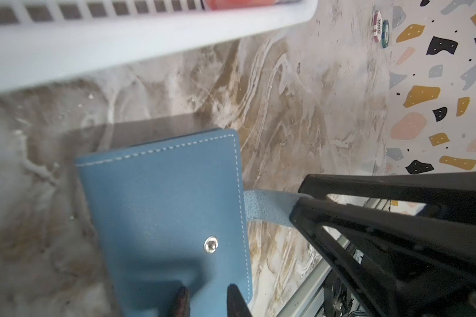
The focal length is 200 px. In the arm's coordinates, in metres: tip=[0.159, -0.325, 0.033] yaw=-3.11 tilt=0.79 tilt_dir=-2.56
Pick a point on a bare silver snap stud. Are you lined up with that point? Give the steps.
Bare silver snap stud: pixel (210, 244)
Spot straight below the gripper: (197, 293)
Gap right in the image ~ 0.007 m
Gap up in the image ~ 0.023 m
Image right, in the arm's axes = (cos(yaw), sin(yaw)) = (cos(-3.11), sin(-3.11)) = (-1.000, -0.032)
Image up, in the arm's axes = (-sin(yaw), cos(yaw)) = (0.032, -1.000)
Move = gap right * image right + gap up * image up = 0.007 * (-1.000, -0.032) + 0.023 * (0.032, -1.000) = (-0.006, -0.023) m
Goal = tip + move = (0.159, -0.325) + (-0.006, -0.023) = (0.153, -0.348) m
Distance to move = sqrt((-0.006)**2 + (-0.023)**2) = 0.024 m
Lined up (within 0.02 m)? 0.024 >= 0.02, so no
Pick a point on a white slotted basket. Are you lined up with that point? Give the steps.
White slotted basket: pixel (2, 46)
Spot straight below the gripper: (197, 293)
Gap right in the image ~ -0.062 m
Gap up in the image ~ 0.079 m
Image right, in the arm's axes = (cos(yaw), sin(yaw)) = (cos(-3.11), sin(-3.11)) = (-1.000, -0.032)
Image up, in the arm's axes = (-sin(yaw), cos(yaw)) = (0.032, -1.000)
Move = gap right * image right + gap up * image up = -0.062 * (-1.000, -0.032) + 0.079 * (0.032, -1.000) = (0.065, -0.077) m
Goal = tip + move = (0.159, -0.325) + (0.065, -0.077) = (0.224, -0.402) m
Distance to move = sqrt(0.065**2 + (-0.077)**2) = 0.101 m
Lined up (within 0.02 m)? 0.101 >= 0.02, so no
